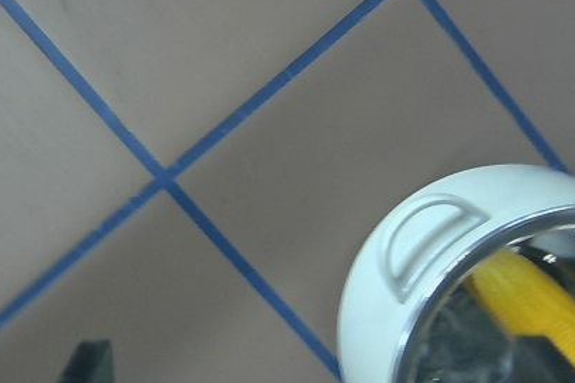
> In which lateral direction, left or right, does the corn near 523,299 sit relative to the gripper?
right
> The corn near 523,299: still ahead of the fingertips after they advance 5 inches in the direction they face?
yes
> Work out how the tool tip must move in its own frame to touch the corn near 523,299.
6.4 inches right, 3.5 inches down and 10.1 inches forward
